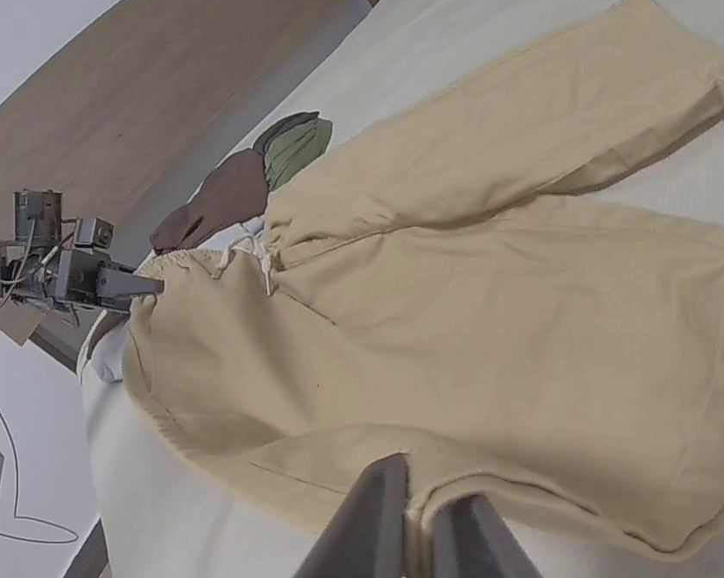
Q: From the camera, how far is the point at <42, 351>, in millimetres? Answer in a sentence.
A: Relative to the camera, the point at <42, 351> sits at a depth of 953 mm.
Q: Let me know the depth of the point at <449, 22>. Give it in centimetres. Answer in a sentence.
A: In this image, the depth of the point at <449, 22> is roughly 64.2 cm.
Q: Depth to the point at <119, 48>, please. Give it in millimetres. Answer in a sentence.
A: Seen from the camera, the point at <119, 48> lies at a depth of 944 mm.
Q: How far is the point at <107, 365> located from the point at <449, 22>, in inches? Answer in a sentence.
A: The vector from the point at <107, 365> to the point at <449, 22> has a length of 28.8 in.
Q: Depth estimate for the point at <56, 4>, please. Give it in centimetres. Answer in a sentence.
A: From the viewpoint of this photo, the point at <56, 4> is 88.1 cm away.
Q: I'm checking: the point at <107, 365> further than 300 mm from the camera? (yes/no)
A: Yes
